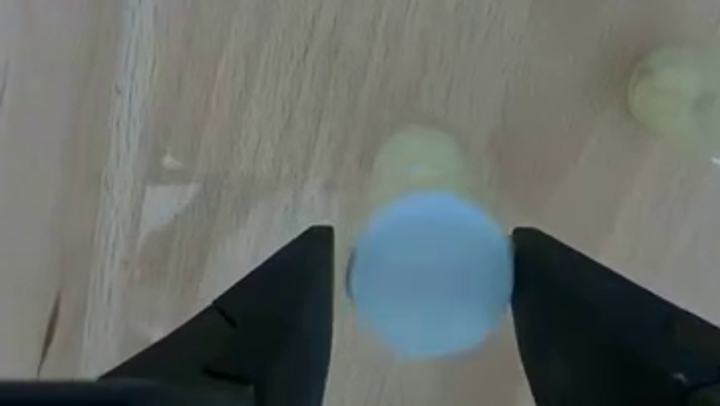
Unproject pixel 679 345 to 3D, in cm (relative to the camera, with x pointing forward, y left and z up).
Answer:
(6.8, -3.3, -1.5)

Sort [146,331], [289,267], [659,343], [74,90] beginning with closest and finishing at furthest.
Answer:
[659,343] → [289,267] → [146,331] → [74,90]

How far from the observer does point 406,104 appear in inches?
6.22

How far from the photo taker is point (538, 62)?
157mm

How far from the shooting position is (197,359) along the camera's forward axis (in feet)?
0.212

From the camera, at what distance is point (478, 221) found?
0.312 feet

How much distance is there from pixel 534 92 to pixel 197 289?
9.9 cm

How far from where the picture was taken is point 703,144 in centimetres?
13.6

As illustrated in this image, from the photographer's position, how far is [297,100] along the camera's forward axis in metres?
0.156

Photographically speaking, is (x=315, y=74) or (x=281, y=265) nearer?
(x=281, y=265)

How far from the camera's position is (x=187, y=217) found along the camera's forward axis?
0.163 m

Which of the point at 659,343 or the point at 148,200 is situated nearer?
the point at 659,343

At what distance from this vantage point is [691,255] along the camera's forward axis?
0.175 metres

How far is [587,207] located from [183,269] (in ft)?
0.348

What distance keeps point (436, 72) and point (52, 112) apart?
120mm

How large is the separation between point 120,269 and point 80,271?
56 mm

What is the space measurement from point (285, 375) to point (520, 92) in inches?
4.32

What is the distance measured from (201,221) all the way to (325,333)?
0.246 feet

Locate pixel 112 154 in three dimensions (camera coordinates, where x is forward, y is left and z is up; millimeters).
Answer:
(157, 61, 12)

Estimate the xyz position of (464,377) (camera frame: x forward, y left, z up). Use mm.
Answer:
(182, -29, -48)

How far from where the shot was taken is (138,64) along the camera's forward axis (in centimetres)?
15.1

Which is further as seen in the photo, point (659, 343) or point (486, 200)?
point (486, 200)

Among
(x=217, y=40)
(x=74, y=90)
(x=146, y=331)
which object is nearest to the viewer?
(x=217, y=40)
